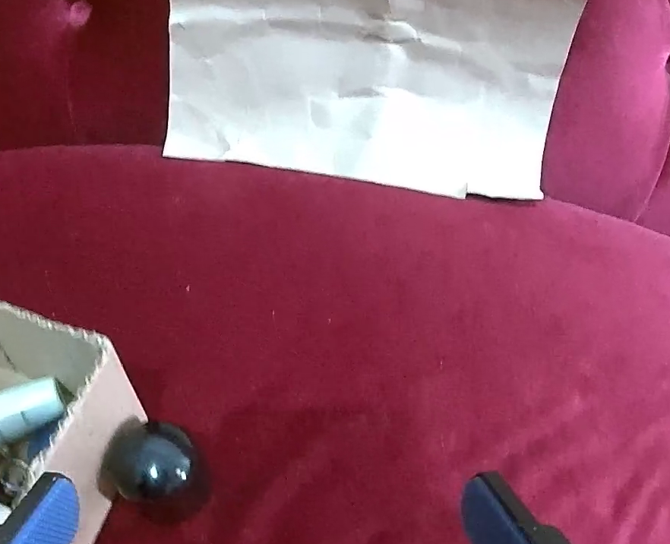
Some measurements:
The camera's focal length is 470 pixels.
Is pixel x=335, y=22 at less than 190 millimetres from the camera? no
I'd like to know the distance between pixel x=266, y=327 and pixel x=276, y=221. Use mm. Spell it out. eighty-eight millimetres
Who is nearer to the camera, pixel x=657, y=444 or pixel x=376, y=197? pixel x=657, y=444
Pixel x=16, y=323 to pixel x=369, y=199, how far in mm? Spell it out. two hundred forty-one millimetres
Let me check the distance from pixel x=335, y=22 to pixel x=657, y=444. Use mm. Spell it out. three hundred forty-six millimetres
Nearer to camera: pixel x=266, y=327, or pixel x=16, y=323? pixel x=16, y=323
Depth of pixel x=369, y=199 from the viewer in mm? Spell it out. three hundred thirty-one millimetres
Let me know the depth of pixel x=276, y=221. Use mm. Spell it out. three hundred nine millimetres
